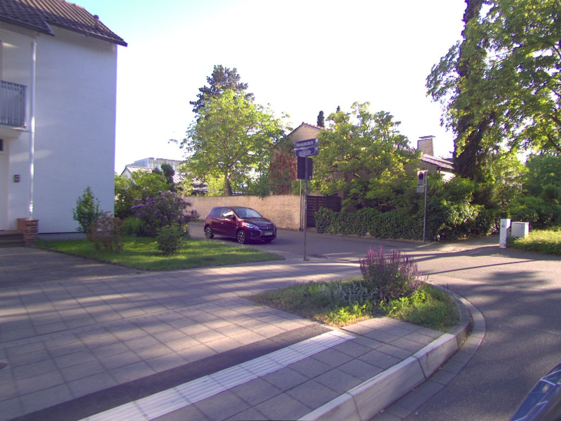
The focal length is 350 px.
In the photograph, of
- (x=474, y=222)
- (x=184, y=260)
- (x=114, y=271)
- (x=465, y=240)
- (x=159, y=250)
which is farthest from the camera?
(x=474, y=222)

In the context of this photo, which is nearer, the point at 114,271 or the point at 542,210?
the point at 114,271

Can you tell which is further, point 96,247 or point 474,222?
point 474,222

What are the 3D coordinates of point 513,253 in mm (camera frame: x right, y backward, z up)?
(8193, -12484, -1442)

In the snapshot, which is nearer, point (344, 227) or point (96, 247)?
point (96, 247)

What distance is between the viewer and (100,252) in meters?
8.32

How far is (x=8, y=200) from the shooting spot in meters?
9.55

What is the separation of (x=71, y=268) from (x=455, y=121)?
60.2ft

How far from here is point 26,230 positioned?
8709 millimetres

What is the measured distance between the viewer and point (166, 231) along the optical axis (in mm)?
8863

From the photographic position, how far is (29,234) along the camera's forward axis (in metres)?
8.77

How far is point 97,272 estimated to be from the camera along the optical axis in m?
6.85

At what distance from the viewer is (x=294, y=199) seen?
21408mm

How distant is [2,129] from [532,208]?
30.1m

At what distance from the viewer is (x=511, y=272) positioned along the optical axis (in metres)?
8.67

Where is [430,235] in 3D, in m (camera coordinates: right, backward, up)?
(6.59, -15.46, -1.05)

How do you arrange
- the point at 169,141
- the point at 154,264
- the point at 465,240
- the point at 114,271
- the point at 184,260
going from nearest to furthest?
the point at 114,271
the point at 154,264
the point at 184,260
the point at 465,240
the point at 169,141

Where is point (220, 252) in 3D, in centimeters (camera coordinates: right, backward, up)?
(-172, -984, -114)

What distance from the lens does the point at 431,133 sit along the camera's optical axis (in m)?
56.1

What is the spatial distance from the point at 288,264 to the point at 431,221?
9.28 meters

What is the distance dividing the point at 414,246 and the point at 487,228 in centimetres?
829

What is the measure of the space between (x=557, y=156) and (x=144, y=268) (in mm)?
91349

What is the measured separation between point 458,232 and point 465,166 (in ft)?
21.9
